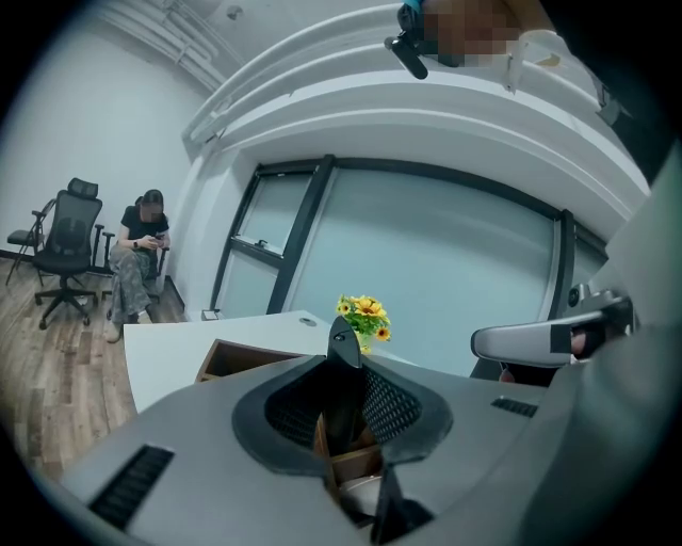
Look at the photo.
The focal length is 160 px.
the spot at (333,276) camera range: 105.6 cm
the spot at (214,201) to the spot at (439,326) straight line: 204.4 cm
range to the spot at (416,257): 86.1 cm
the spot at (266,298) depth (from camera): 126.8 cm
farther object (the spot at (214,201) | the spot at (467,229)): The spot at (214,201)
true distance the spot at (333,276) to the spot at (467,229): 86.2 cm
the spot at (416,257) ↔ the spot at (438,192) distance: 43.7 cm
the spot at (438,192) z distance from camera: 83.3 cm
